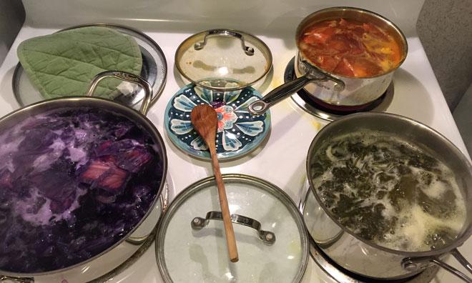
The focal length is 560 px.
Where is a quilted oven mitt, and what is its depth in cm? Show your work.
Location: (79, 61)
Edges: (21, 65), (140, 55)
Size in the image = √((140 - 21)² + (65 - 55)²) = 119 px
Actual size ≈ 21.1 cm
Depth = focal length × actual size / size in the image = 560 × 21.1 / 119 = 99.3 cm
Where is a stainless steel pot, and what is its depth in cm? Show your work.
Location: (370, 251)
Edges: (377, 278), (399, 116)
Size in the image = √((399 - 377)² + (278 - 116)²) = 163 px
Actual size ≈ 22.7 cm
Depth = focal length × actual size / size in the image = 560 × 22.7 / 163 = 78.0 cm
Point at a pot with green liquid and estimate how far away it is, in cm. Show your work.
Location: (387, 196)
Edges: (316, 136), (470, 269)
Size in the image = √((470 - 316)² + (269 - 136)²) = 203 px
Actual size ≈ 29.9 cm
Depth = focal length × actual size / size in the image = 560 × 29.9 / 203 = 82.5 cm
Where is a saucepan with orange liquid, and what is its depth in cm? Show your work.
Location: (342, 58)
Edges: (249, 106), (400, 31)
Size in the image = √((400 - 249)² + (106 - 31)²) = 169 px
Actual size ≈ 29.5 cm
Depth = focal length × actual size / size in the image = 560 × 29.5 / 169 = 97.8 cm
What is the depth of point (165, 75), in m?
1.019
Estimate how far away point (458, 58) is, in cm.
130.9
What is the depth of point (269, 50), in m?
1.060
